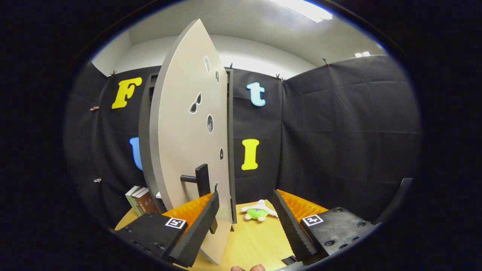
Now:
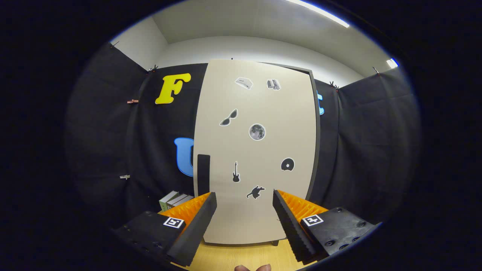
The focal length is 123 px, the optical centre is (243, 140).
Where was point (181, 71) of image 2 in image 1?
[134, 75]
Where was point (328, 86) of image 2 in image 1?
[273, 78]
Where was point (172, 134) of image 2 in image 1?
[128, 135]
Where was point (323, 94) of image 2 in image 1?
[266, 87]
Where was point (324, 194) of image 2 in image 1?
[276, 181]
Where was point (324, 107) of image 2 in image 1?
[265, 98]
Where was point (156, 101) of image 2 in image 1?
[113, 106]
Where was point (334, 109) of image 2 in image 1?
[277, 99]
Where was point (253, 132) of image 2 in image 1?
moved
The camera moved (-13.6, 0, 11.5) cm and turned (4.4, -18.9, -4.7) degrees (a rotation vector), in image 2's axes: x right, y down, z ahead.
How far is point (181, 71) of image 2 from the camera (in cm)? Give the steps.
Same point in image 1: (134, 75)
Lens distortion: too large to triangulate
Estimated depth ≈ 74.0 cm
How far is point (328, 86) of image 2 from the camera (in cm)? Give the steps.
Same point in image 1: (273, 78)
Lens distortion: too large to triangulate
Estimated depth ≈ 102.1 cm
